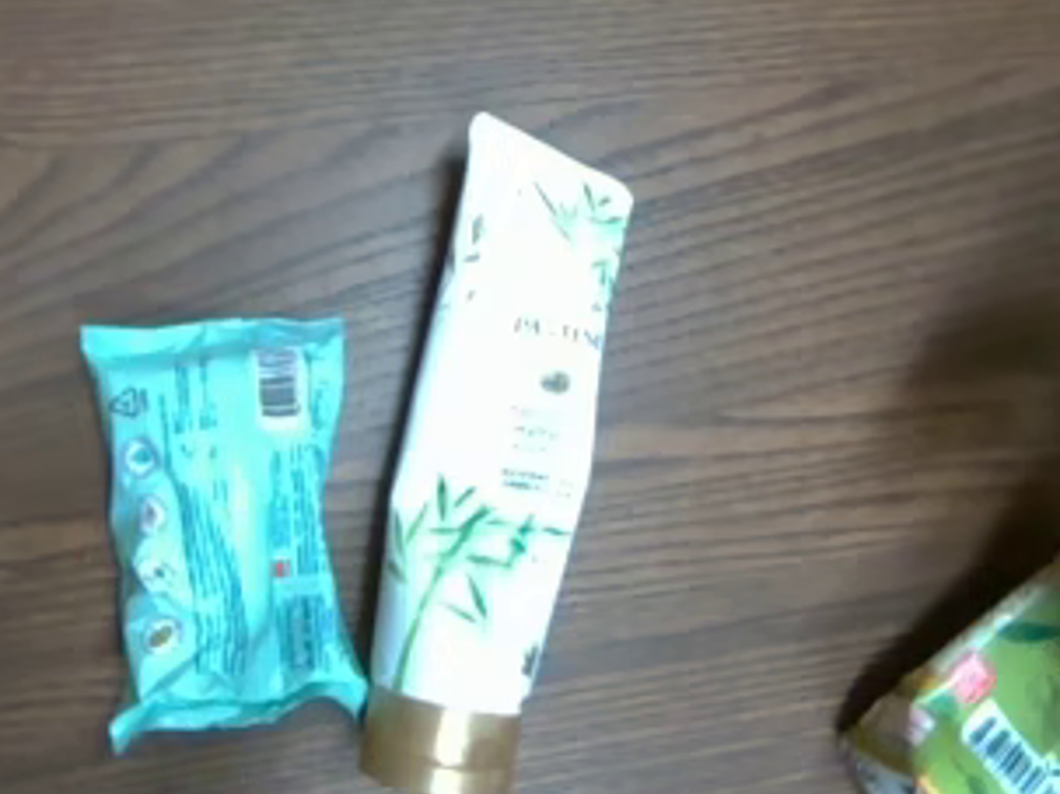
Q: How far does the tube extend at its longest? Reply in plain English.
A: It measures roughly 20.3 centimeters.
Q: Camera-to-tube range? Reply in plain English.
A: Looks like 36.4 centimeters.
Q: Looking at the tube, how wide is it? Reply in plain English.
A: It measures about 6.0 centimeters.
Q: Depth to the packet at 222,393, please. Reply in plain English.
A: Estimated at 36.7 centimeters.
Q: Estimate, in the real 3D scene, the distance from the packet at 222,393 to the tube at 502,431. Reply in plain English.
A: Best guess: 9.1 centimeters.
